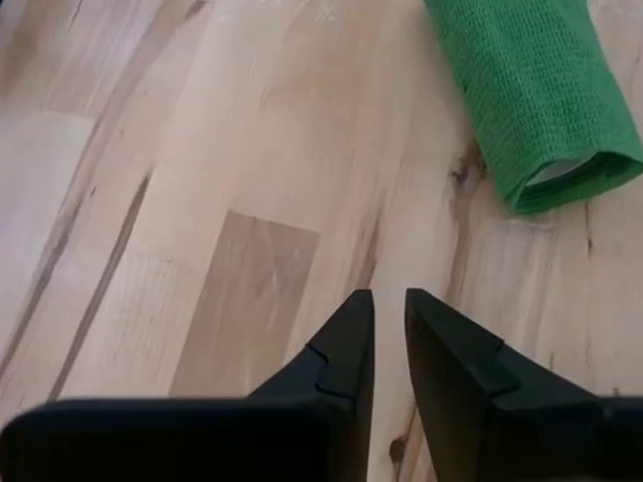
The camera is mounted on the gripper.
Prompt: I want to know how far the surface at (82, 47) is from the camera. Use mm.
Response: approximately 238 millimeters

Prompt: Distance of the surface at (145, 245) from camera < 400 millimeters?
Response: yes

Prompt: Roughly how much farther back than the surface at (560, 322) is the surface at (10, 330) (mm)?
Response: approximately 62 millimeters

